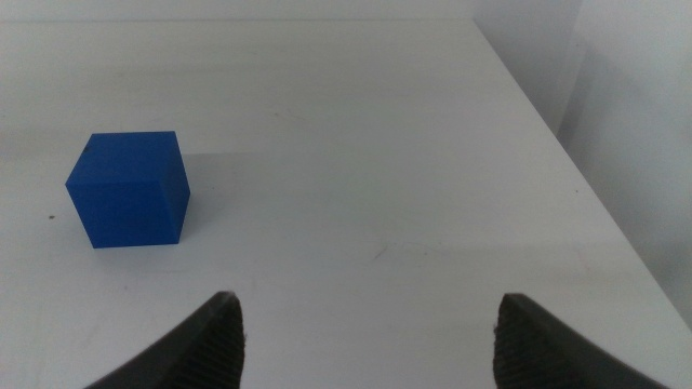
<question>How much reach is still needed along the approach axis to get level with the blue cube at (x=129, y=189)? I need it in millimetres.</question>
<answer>about 157 millimetres</answer>
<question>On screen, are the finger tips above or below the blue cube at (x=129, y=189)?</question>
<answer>below</answer>
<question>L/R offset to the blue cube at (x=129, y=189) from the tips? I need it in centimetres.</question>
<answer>left: 13 centimetres</answer>
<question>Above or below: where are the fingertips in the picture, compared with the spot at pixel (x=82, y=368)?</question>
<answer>above</answer>
